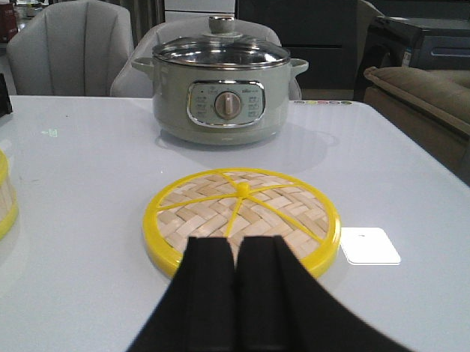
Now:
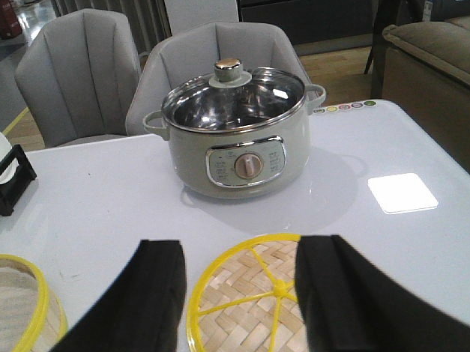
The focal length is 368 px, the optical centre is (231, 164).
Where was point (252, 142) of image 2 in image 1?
[235, 81]
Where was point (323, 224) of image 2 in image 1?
[291, 172]
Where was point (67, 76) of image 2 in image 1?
[59, 57]
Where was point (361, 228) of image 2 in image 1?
[326, 178]
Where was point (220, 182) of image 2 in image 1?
[197, 119]
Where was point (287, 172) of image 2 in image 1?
[263, 124]
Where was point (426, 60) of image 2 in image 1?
[401, 97]
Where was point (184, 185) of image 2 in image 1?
[160, 130]
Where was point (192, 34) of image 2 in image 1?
[190, 21]
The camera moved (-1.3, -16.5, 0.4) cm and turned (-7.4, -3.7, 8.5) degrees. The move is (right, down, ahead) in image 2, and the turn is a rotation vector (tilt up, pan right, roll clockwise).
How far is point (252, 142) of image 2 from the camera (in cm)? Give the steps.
Same point in image 1: (235, 81)
Lens distortion: small
With the camera's turn undone = (235, 81) rotated by (7.4, 3.7, -8.5) degrees = (243, 28)
Disparity in y = 28 − 142 = -114 px
Pixels from centre = 28 − 164 = -136 px
Depth = (focal length × move down − pixels from centre × move ahead) / disparity = (368 × (-16.5) − (-136) × 0.4) / (-114) = (-6072 − (-54.4)) / (-114) = -6017.6 / (-114) = 52.8 cm
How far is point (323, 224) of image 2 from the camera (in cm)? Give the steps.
Same point in image 1: (291, 172)
Lens distortion: small
With the camera's turn undone = (291, 172) rotated by (7.4, 3.7, -8.5) degrees = (313, 113)
Disparity in y = 113 − 224 = -111 px
Pixels from centre = 113 − 164 = -51 px
Depth = (focal length × move down − pixels from centre × move ahead) / disparity = (368 × (-16.5) − (-51) × 0.4) / (-111) = (-6072 − (-20.4)) / (-111) = -6051.6 / (-111) = 54.5 cm
